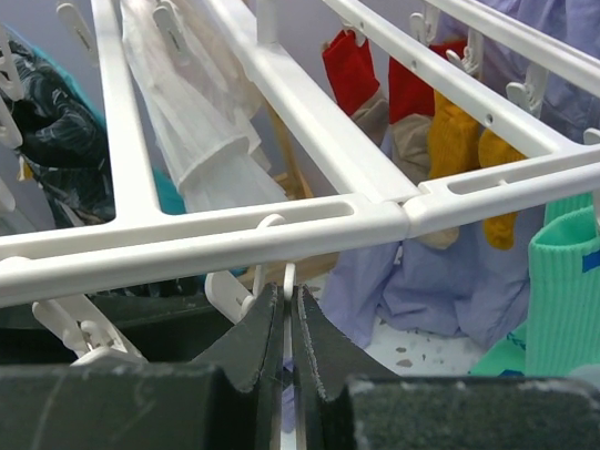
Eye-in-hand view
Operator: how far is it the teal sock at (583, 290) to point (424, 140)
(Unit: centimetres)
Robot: roughly 25.2cm
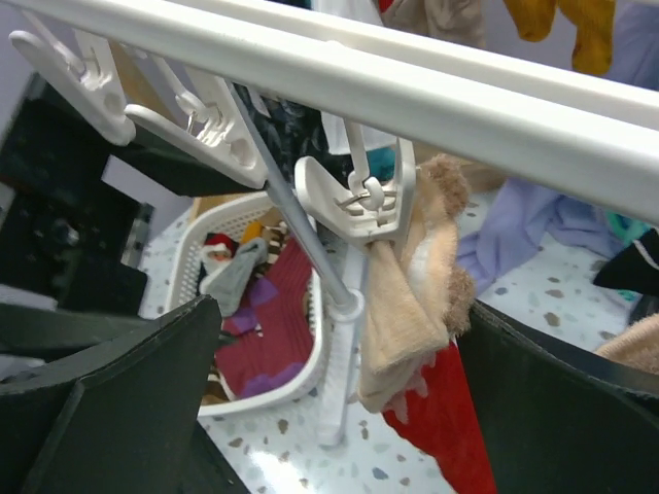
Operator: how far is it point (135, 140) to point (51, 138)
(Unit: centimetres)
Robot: roughly 4.0cm
